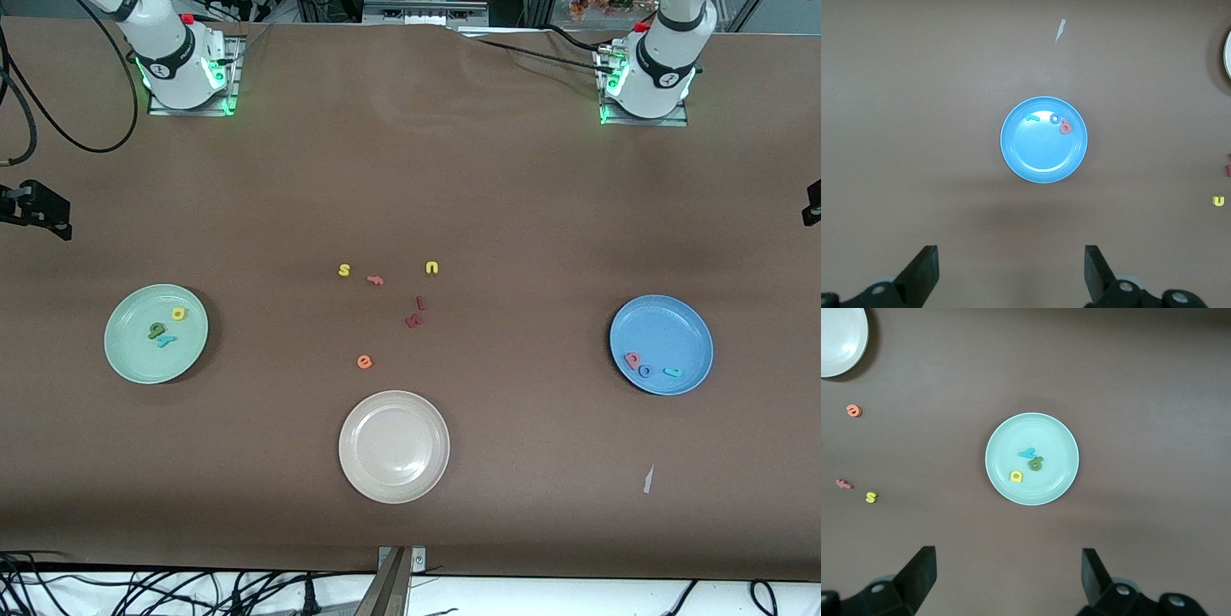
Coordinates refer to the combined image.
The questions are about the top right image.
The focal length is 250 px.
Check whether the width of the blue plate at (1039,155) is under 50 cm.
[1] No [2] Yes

[2] Yes

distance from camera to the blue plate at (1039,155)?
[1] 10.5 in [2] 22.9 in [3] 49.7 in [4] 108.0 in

[2] 22.9 in

